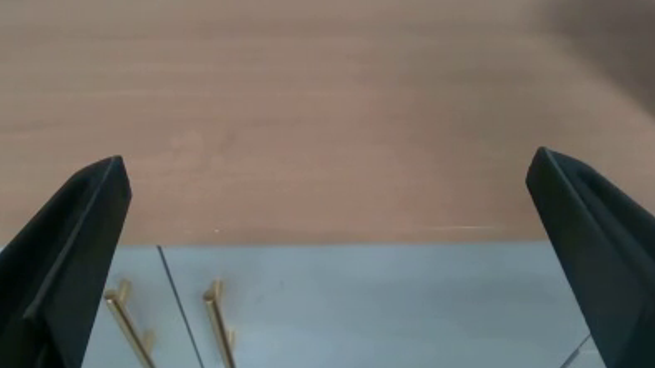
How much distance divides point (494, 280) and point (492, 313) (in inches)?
3.10

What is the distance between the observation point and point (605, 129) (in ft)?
1.54

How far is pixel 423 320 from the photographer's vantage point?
535 millimetres

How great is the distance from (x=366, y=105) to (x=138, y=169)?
0.20m

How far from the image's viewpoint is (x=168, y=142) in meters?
0.43

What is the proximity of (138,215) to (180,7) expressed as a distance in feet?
0.98

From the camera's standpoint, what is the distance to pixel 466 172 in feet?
1.39

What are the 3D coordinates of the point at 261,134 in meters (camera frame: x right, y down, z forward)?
(-0.054, -0.042, 0.445)

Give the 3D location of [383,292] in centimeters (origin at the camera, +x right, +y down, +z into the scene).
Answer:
(5.0, 9.6, 48.0)

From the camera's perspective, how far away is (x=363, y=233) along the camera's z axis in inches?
15.02

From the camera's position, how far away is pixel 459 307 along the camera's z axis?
511 millimetres

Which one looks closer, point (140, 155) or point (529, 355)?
point (140, 155)

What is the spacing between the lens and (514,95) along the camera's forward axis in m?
0.50

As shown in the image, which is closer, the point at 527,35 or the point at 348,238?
the point at 348,238

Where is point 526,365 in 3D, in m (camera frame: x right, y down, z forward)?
(0.237, 0.216, 0.648)

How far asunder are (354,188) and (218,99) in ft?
0.52

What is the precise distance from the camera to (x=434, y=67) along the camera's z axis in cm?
52.1

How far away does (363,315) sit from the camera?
0.52 metres

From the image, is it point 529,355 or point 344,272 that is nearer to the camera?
point 344,272

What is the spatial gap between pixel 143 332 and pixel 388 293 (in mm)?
256

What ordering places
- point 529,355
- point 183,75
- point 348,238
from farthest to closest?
point 529,355 → point 183,75 → point 348,238

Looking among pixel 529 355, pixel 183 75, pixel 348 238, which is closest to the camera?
pixel 348 238

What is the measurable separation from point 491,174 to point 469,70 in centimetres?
13.9
